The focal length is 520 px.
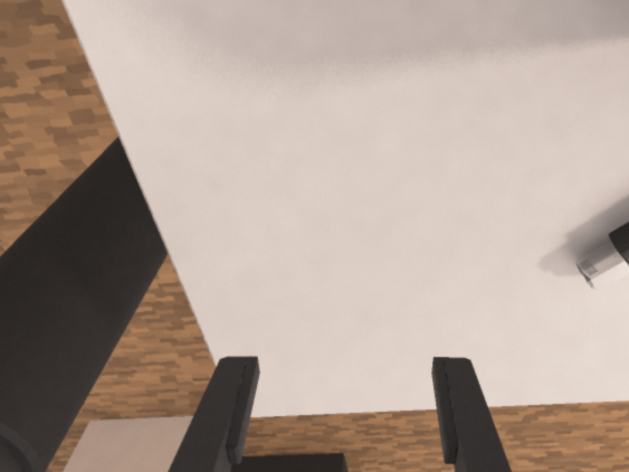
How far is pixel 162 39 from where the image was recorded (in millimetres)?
161

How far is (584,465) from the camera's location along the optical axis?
1593 millimetres

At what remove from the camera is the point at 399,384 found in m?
0.242

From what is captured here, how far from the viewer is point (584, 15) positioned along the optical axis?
0.463 feet

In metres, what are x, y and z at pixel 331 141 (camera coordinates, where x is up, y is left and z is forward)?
(0.031, -0.006, 0.174)

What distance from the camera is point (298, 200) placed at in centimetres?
18.9

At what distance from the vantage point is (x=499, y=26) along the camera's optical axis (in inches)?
5.75

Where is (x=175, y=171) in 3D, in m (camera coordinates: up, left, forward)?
(0.023, 0.048, 0.188)

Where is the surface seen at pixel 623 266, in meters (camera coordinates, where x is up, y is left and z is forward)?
(-0.011, -0.109, 0.176)

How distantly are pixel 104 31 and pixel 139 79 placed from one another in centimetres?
1.6

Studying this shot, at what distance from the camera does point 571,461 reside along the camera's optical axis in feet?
5.204

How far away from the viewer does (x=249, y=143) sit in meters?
0.178

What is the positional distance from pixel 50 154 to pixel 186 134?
1096mm

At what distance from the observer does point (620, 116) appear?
157mm
